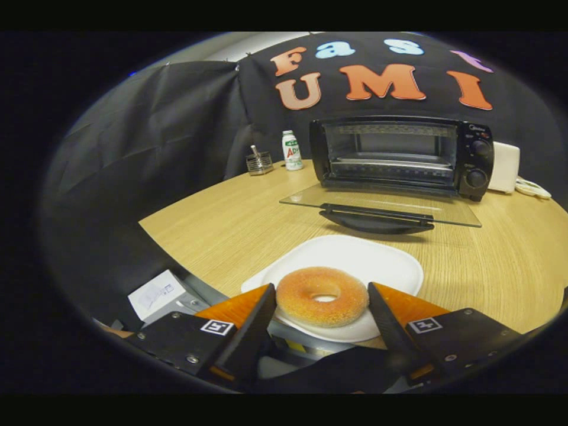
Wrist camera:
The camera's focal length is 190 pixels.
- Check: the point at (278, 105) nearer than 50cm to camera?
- No.
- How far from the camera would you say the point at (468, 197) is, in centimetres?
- It's 22.7cm away.
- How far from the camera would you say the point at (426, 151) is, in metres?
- Around 0.358m.
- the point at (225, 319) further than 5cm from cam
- Yes.
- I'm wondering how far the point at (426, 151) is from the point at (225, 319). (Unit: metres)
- roughly 0.523m
